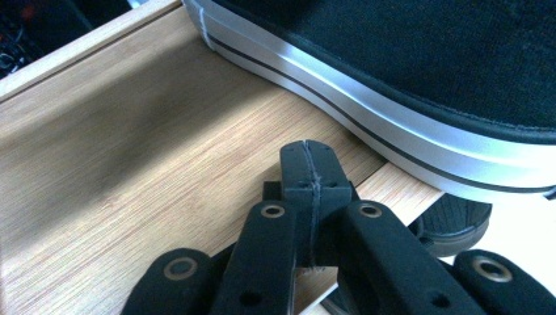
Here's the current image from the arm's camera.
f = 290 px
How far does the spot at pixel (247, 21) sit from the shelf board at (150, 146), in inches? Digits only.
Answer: 3.0
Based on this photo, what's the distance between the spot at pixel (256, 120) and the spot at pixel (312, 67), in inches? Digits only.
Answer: 1.4
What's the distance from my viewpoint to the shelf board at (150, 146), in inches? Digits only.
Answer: 5.5
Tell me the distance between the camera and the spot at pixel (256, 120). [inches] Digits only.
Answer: 5.3
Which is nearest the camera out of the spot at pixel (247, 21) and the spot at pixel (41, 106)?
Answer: spot at pixel (247, 21)
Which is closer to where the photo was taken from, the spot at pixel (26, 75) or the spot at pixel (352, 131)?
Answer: spot at pixel (352, 131)
